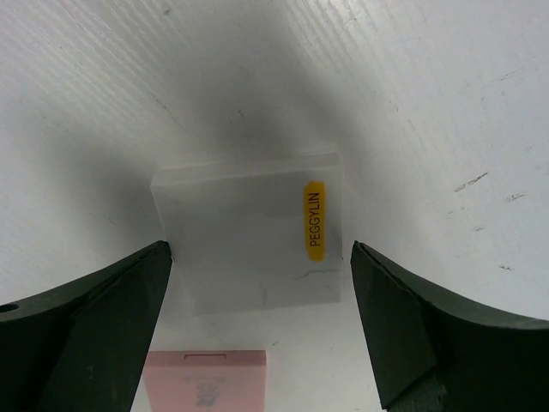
The distance from the camera to the surface at (11,193) is fourteen centimetres.
The surface at (52,139) lies at roughly thirteen centimetres from the camera.
Comparing the surface at (319,150) and the surface at (263,27), the more distant object is the surface at (319,150).
Along the camera's viewing axis, the surface at (108,78) is twelve centimetres out.
The camera is separated from the surface at (158,110) by thirteen centimetres.
